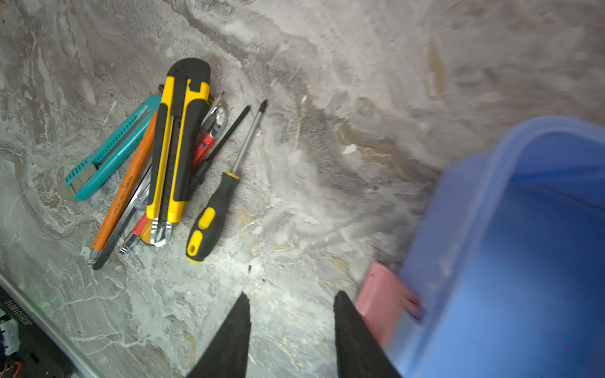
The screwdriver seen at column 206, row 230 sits 12cm from the gripper's fingertips.
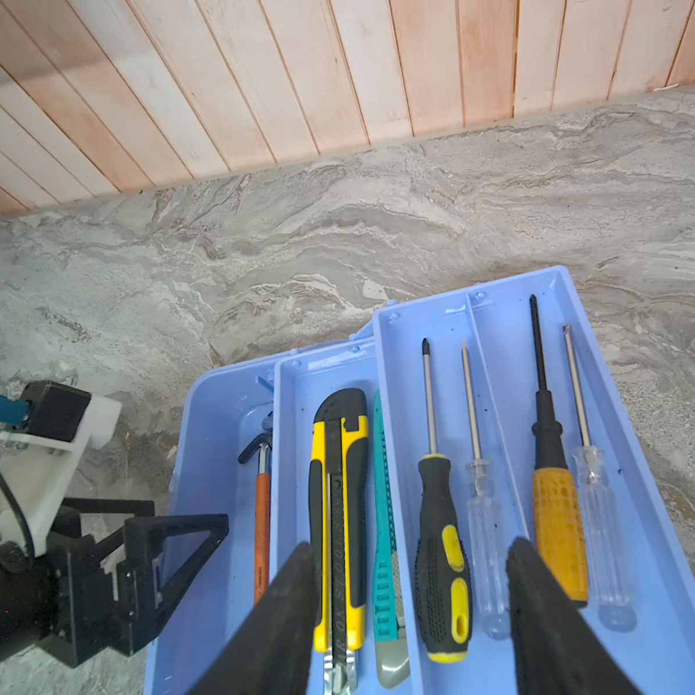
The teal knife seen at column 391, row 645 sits 15cm from the gripper's fingertips.
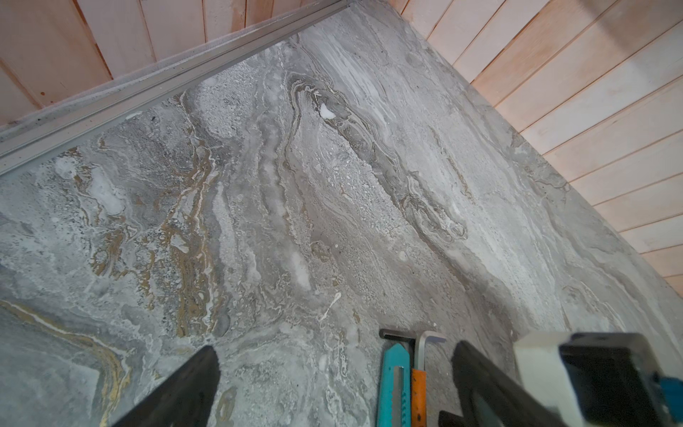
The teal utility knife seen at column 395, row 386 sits 14cm from the gripper's fingertips.
